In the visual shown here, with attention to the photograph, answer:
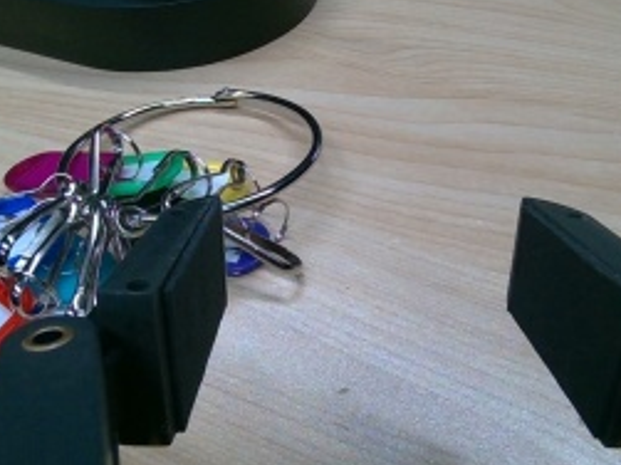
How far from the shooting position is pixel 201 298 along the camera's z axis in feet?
0.288

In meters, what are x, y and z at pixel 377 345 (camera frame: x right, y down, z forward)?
(0.018, 0.030, 0.146)

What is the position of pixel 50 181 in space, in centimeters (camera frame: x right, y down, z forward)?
(-8.2, -1.6, 17.2)

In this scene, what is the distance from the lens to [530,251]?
0.093 meters

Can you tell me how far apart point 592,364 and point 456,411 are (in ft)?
0.203

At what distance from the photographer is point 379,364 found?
0.465 ft

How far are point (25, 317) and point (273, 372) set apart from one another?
6.8cm

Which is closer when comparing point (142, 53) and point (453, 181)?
point (453, 181)

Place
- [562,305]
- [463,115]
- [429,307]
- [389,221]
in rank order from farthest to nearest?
1. [463,115]
2. [389,221]
3. [429,307]
4. [562,305]

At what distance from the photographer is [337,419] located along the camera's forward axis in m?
0.133

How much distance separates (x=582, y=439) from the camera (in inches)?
4.99

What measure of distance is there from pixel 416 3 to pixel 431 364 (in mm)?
197

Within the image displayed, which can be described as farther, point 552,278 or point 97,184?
point 97,184

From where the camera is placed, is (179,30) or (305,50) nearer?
(179,30)

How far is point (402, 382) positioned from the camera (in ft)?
0.454

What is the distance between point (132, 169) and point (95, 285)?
43 millimetres

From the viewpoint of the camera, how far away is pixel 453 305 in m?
0.152

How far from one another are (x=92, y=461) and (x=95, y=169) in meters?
0.133

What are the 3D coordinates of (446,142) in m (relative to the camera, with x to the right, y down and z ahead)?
(0.051, -0.033, 0.197)

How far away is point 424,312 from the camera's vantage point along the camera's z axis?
0.151 m

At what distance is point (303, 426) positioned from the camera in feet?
0.434

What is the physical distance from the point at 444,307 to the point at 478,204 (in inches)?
1.72

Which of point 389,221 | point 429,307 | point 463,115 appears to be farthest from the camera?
point 463,115
